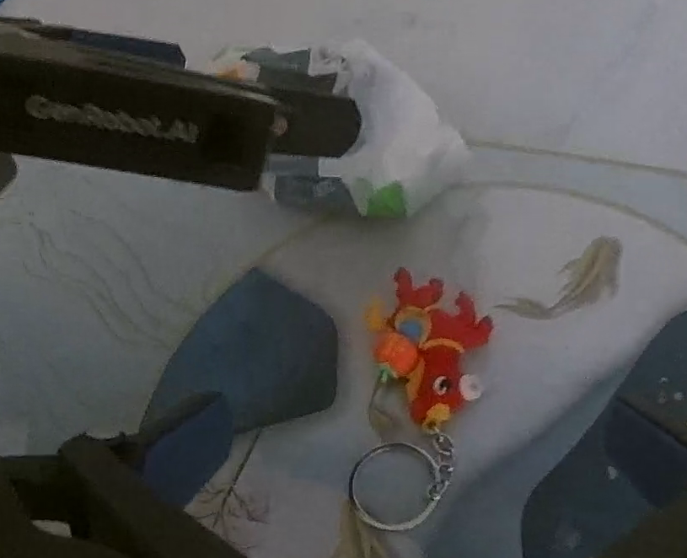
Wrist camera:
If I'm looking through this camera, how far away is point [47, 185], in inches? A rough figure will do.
13 in
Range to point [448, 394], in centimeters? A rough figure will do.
20 cm
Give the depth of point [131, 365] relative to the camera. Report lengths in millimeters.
245 mm
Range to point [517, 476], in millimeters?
184 mm
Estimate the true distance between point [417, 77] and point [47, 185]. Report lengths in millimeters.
214 mm
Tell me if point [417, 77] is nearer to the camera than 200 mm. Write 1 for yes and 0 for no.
0
